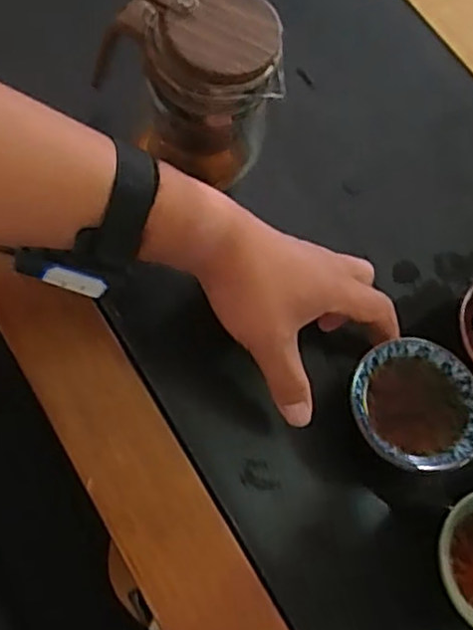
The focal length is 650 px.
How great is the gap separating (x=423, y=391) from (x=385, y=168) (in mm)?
194

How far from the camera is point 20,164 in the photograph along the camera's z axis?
29.0 centimetres

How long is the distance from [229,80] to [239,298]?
0.408ft

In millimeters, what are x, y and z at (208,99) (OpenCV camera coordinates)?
(-19, -126, 370)

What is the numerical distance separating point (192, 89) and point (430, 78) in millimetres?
268

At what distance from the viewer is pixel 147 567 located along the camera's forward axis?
1.317ft

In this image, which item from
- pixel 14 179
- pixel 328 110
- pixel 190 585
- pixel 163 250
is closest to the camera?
pixel 14 179

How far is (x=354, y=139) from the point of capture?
0.545 m

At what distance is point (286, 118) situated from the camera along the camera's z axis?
54.2 centimetres

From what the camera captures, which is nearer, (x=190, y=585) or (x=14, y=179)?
(x=14, y=179)

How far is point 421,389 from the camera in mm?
450

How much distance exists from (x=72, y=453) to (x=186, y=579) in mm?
106

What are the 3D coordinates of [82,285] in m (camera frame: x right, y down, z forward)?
(-0.099, -0.019, 0.394)

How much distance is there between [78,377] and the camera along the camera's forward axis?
0.430 m

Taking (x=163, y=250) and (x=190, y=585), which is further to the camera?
(x=190, y=585)

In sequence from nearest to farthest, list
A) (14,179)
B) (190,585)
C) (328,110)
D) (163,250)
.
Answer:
(14,179)
(163,250)
(190,585)
(328,110)

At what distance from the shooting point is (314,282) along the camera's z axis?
0.391 m

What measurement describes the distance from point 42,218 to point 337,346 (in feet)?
0.838

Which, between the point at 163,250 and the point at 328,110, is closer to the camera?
the point at 163,250

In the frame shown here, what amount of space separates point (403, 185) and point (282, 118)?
0.113 meters

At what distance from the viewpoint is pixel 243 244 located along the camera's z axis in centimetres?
36.2

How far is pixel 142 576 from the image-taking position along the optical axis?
401 millimetres

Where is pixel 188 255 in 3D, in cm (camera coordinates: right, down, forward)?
(-2.9, -3.5, 36.3)
